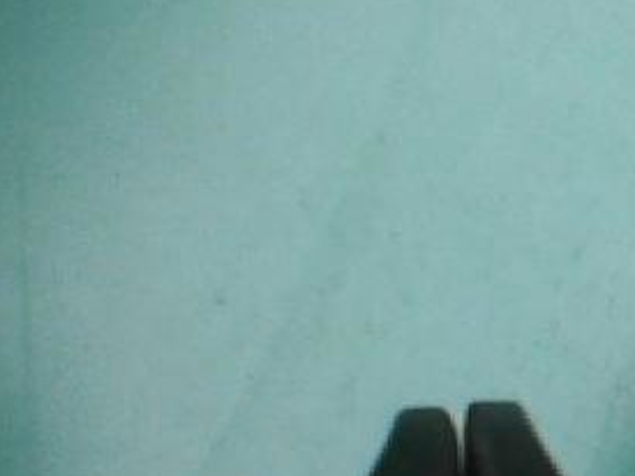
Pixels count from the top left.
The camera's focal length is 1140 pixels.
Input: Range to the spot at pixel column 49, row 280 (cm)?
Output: 23.7
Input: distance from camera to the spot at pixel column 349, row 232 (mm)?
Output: 268
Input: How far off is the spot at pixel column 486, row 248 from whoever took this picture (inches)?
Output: 11.2
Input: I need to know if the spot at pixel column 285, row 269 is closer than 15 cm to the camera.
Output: No.
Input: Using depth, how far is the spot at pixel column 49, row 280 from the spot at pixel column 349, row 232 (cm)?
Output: 6.9
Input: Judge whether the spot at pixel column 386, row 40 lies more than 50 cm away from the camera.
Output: No.
